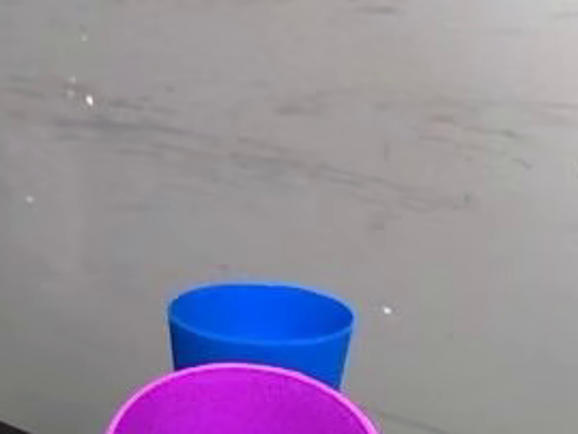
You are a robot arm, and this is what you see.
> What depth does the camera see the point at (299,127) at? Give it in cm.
approximately 71.3 cm
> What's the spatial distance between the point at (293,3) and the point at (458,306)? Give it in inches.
approximately 10.8 in
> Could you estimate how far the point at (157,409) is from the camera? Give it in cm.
approximately 15.9 cm
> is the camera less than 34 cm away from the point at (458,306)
no
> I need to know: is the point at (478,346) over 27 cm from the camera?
yes
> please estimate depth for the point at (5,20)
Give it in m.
approximately 0.854 m
